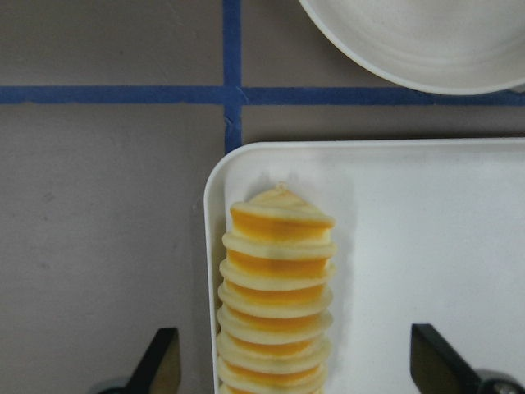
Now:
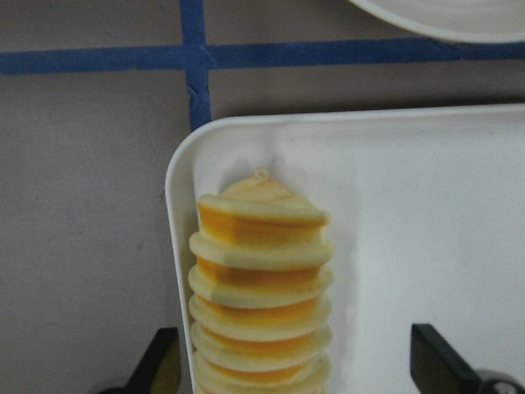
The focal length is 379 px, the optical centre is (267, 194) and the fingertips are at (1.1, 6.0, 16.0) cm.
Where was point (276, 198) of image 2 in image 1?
[294, 205]
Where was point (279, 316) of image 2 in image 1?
[294, 297]
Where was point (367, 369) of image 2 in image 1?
[359, 353]
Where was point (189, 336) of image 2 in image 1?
[214, 320]
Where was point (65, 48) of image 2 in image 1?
[129, 84]
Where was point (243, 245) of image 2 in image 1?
[268, 240]
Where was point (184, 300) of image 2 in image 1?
[213, 289]
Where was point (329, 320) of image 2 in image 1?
[331, 306]
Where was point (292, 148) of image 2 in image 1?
[304, 167]
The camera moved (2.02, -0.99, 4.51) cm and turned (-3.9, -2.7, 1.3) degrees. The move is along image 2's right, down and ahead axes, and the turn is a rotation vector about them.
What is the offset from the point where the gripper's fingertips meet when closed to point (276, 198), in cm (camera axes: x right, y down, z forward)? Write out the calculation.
Match in image 1: (294, 205)
Lens distortion: small
With the camera's turn undone = (294, 205) rotated by (3.9, 2.7, -1.3) degrees = (312, 178)
Parallax in x = 312 - 276 = 36 px
Pixels from centre = 312 - 267 = 45 px
Depth = (focal length * move right - pixels from centre * move ahead) / parallax = (379 * 2.02 - 45 * 4.51) / 36 = (765.58 - 202.95) / 36 = 562.63 / 36 = 15.6 cm
Right of the camera = (x - centre x) * depth / focal length = (276 - 267) * 15.6 / 379 = 0.4 cm
Down from the camera = (y - centre y) * depth / focal length = (198 - 194) * 15.6 / 379 = 0.2 cm
Offset = (right, down, depth) - fingertips = (0.4, 0.2, 15.6) - (1.1, 6.0, 16.0) = (-0.7, -5.8, -0.4) cm
Would closing now pinch that exact spot? no
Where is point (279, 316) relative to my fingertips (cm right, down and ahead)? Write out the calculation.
Match in image 1: (294, 297)
Lens distortion: small
With the camera's turn undone = (294, 297) rotated by (3.9, 2.7, -1.3) degrees = (313, 269)
Parallax in y = 269 - 316 = -47 px
Pixels from centre = 269 - 194 = 75 px
Depth = (focal length * move down - pixels from centre * move ahead) / parallax = (379 * (-0.99) - 75 * 4.51) / (-47) = (-375.21 - 338.25) / (-47) = -713.46 / (-47) = 15.2 cm
Right of the camera = (x - centre x) * depth / focal length = (279 - 267) * 15.2 / 379 = 0.5 cm
Down from the camera = (y - centre y) * depth / focal length = (316 - 194) * 15.2 / 379 = 4.9 cm
Offset = (right, down, depth) - fingertips = (0.5, 4.9, 15.2) - (1.1, 6.0, 16.0) = (-0.6, -1.1, -0.8) cm
Would closing now pinch that exact spot? maybe
